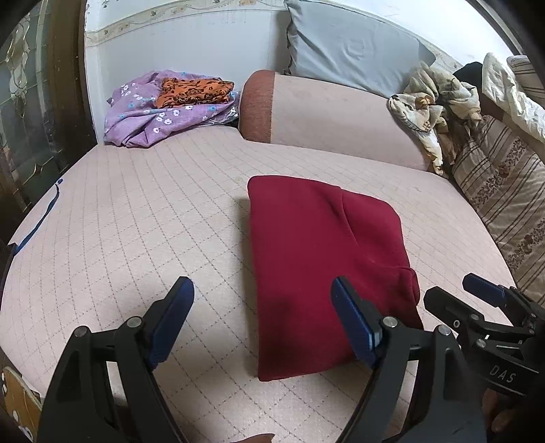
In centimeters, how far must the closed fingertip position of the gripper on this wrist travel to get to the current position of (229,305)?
11.4

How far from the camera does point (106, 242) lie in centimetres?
28.2

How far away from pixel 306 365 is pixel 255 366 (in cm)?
5.8

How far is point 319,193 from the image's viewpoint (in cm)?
26.9

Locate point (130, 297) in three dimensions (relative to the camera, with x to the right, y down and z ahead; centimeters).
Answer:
(-16.5, 9.4, 21.3)

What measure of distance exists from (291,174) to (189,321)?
1.276ft

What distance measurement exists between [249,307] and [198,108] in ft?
2.113

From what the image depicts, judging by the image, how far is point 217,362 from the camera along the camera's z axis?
17.0cm

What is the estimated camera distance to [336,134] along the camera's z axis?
62.5 cm

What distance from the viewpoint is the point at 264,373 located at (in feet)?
0.468

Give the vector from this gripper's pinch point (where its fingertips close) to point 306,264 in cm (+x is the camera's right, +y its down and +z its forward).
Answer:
(4.3, 0.6, 7.0)

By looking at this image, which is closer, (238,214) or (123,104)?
(238,214)

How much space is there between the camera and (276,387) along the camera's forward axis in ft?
0.506

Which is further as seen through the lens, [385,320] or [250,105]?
[250,105]

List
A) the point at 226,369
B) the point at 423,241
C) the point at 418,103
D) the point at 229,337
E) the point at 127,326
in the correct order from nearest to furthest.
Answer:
the point at 127,326
the point at 226,369
the point at 229,337
the point at 423,241
the point at 418,103

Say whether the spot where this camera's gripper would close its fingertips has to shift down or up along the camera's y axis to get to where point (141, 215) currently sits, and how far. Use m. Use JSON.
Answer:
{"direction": "up", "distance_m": 0.047}

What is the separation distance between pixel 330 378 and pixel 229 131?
700mm

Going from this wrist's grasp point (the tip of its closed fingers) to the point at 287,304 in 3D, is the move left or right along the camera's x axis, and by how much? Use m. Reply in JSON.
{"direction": "right", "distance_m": 0.022}

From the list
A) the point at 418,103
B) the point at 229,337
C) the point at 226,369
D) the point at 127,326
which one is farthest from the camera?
the point at 418,103

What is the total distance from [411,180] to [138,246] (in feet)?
2.390

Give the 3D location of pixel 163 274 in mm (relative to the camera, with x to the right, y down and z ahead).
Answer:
(-130, 68, 247)

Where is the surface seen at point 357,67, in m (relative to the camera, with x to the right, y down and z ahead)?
(0.363, -0.594, 0.585)

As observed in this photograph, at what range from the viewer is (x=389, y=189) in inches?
19.08

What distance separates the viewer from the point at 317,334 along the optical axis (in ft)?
0.494

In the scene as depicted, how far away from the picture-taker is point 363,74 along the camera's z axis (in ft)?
1.955

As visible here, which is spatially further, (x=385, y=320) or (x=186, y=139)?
(x=186, y=139)

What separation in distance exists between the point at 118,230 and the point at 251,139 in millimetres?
538
